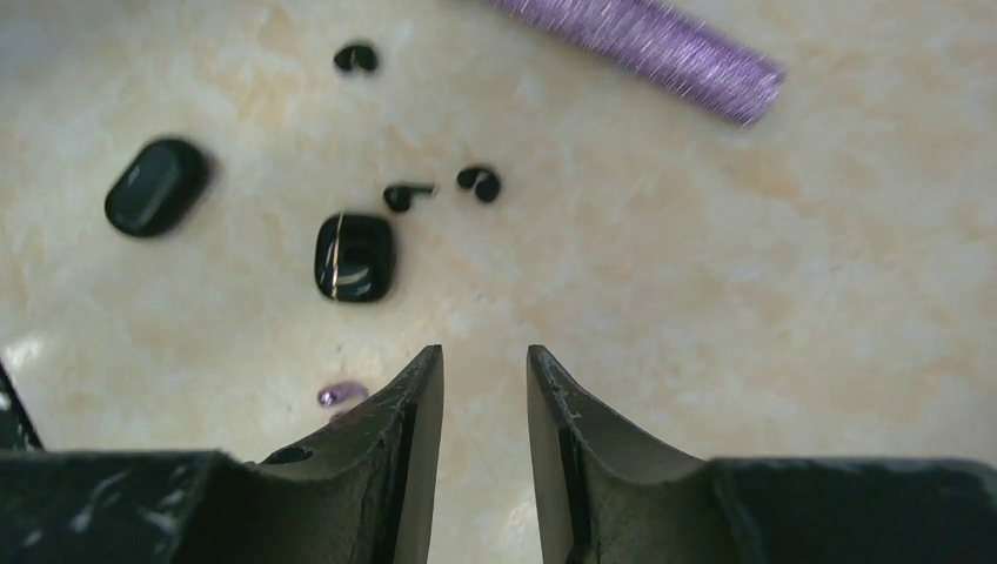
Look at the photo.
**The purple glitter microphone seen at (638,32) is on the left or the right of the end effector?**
Right.

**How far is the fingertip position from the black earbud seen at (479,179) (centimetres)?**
Approximately 17.9 centimetres.

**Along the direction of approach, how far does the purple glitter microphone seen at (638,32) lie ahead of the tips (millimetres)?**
Approximately 212 millimetres.

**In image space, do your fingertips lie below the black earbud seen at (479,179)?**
Yes.

